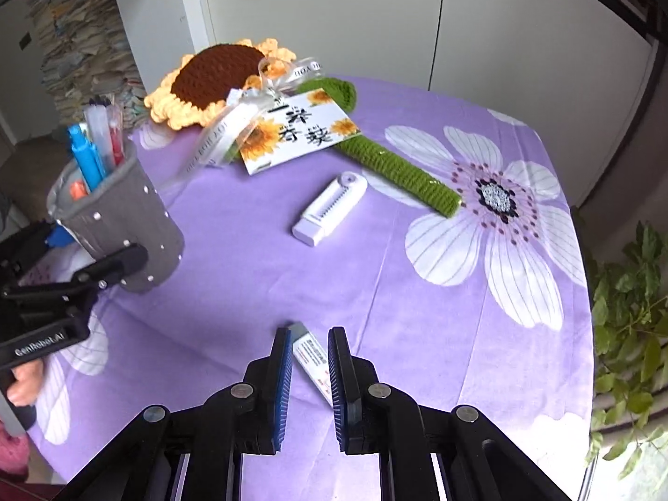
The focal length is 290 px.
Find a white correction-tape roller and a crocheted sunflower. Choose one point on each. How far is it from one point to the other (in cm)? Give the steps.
White correction-tape roller: at (330, 208), depth ≈ 21.2 cm
Crocheted sunflower: at (192, 94), depth ≈ 27.6 cm
Gap across the image ≈ 21.8 cm
Depth gap = 27.6 - 21.2 = 6.4 cm
Distance = √(gap across the image² + depth gap²) = √(21.8² + 6.4²) = 22.7 cm
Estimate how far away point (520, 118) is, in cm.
46.3
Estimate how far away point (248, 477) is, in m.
0.128
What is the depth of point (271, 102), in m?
0.242
